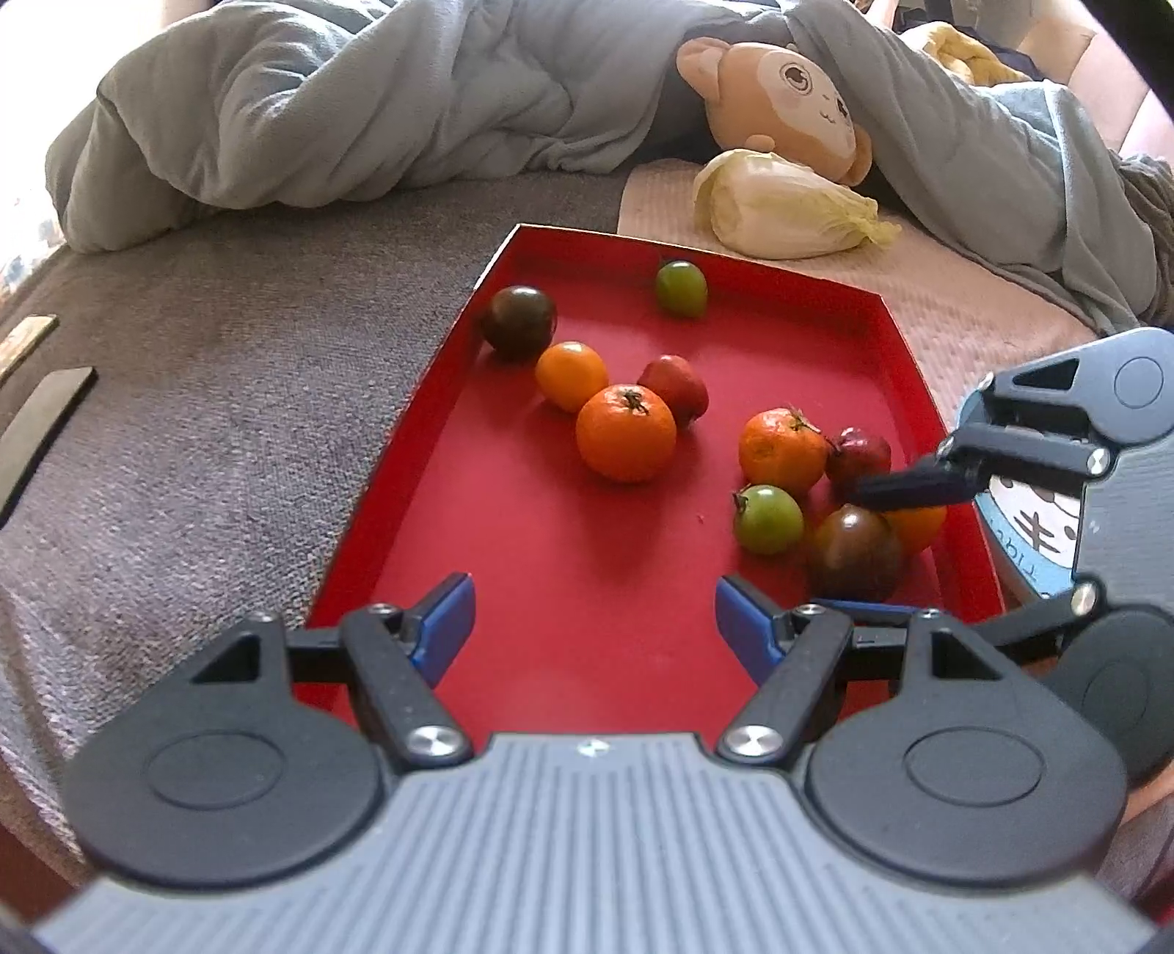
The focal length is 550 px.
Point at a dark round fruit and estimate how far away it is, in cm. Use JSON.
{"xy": [519, 323], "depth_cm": 25.5}
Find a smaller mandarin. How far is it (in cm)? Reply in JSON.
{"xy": [569, 372], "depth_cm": 23.6}
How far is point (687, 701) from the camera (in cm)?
16.5
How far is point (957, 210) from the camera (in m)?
0.459
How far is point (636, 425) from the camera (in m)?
0.209
